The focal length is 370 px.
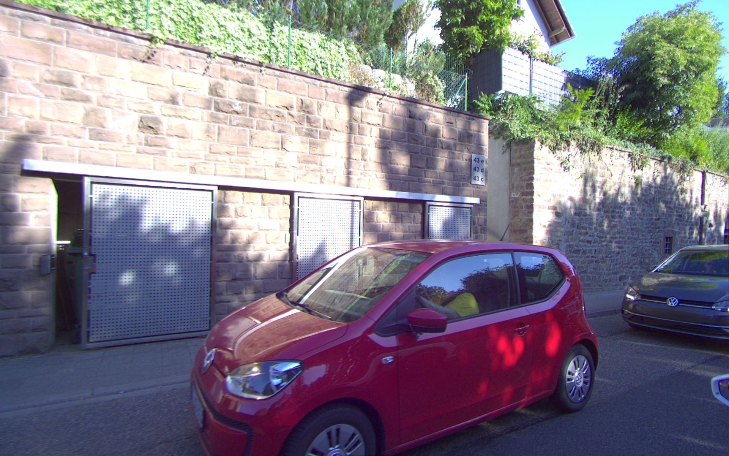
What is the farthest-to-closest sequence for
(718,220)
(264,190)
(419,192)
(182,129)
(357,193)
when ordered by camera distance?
1. (718,220)
2. (419,192)
3. (357,193)
4. (264,190)
5. (182,129)

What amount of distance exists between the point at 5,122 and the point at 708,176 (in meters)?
19.0

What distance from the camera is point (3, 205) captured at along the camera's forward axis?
418 centimetres

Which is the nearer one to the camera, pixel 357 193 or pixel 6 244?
pixel 6 244

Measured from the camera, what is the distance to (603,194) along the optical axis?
399 inches

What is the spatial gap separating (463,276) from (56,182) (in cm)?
615

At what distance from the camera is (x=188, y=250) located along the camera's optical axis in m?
5.07

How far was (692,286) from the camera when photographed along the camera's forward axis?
544cm

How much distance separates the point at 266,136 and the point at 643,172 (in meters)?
11.2

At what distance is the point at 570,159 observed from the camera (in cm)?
926

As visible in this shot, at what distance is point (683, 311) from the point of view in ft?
17.6

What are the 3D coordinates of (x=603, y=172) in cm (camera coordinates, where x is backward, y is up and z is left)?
(-1006, 149, -635)

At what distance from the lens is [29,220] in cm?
433

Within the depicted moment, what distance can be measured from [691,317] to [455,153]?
4.53m

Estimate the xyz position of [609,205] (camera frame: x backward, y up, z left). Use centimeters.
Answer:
(-1027, 66, -666)

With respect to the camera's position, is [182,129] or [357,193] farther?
[357,193]

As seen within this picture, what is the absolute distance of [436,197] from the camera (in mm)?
7322

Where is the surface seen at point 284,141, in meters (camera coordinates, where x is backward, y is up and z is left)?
(-5.80, 1.34, 1.29)

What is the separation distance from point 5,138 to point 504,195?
30.1 ft

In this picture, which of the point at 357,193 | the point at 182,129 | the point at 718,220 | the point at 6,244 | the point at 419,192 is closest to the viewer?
the point at 6,244

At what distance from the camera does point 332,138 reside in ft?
20.6

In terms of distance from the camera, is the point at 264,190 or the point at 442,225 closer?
the point at 264,190

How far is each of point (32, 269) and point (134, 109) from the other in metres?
2.18
